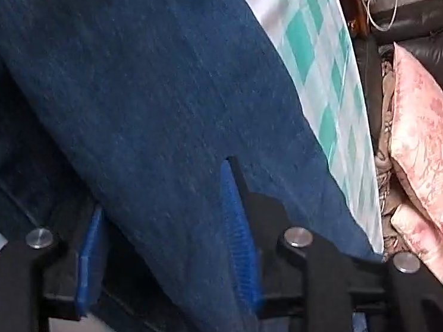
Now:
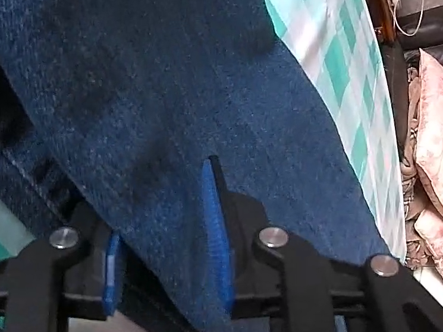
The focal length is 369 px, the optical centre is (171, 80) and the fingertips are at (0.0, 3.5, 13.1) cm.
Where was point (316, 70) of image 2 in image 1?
[276, 38]
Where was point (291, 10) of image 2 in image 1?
out of view
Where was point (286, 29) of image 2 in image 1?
out of view
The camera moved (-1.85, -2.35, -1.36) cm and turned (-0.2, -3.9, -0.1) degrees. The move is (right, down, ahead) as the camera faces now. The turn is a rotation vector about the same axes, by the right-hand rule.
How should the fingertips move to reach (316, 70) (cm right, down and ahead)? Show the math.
Same point in image 1: (276, 38)
Lens distortion: small
Without the rotation = (276, 38) rotated by (0.2, 3.9, 0.1) degrees = (304, 36)
Shift in y = 36 - 70 = -34 px
Pixels from centre = 36 - 80 = -44 px
Depth = (focal length · move down - pixels from centre · move ahead) / shift = (369 · (-2.35) - (-44) · (-1.36)) / (-34) = (-867.15 - 59.84) / (-34) = -926.99 / (-34) = 27.3 cm
Right of the camera ≈ 11.3 cm
Down from the camera ≈ -0.8 cm
From the fingertips = (right, down, depth) - fingertips = (11.3, -0.8, 27.3) - (0.0, 3.5, 13.1) = (11.3, -4.3, 14.2) cm
Would closing now pinch that exact spot? no
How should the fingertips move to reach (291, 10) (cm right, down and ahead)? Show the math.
Same point in image 1: out of view, so can't triangulate
Estimated depth ≈ 26.2 cm
Right of the camera ≈ 8.9 cm
Down from the camera ≈ -5.2 cm
From the fingertips = (right, down, depth) - fingertips = (8.9, -5.2, 26.2) - (0.0, 3.5, 13.1) = (8.9, -8.7, 13.1) cm
Would closing now pinch that exact spot? no
